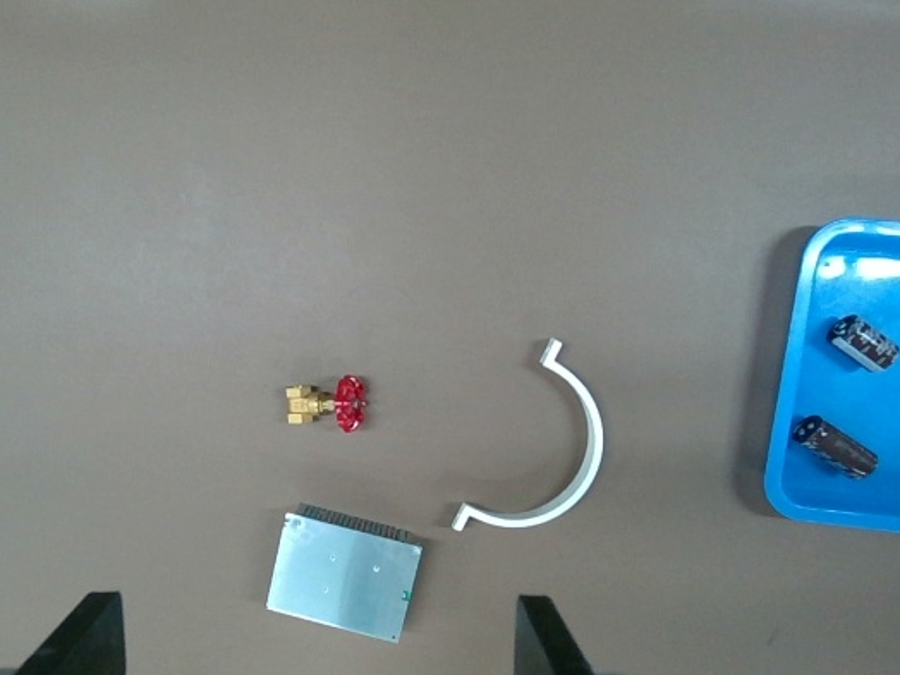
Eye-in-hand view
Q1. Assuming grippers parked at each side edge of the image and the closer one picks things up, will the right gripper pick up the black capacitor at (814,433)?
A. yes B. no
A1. A

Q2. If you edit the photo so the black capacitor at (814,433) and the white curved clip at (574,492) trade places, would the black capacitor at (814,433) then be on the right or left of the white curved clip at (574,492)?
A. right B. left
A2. B

